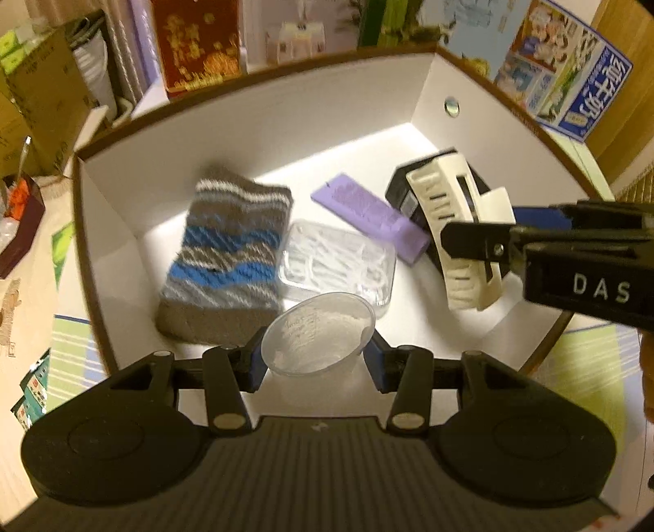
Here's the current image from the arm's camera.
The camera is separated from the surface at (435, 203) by 15.5 cm.
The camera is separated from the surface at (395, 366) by 9.7 cm.
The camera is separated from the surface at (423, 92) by 29.6 cm.
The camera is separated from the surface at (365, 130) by 31.1 cm.
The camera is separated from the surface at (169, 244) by 24.6 cm.
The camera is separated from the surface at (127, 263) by 18.8 cm.
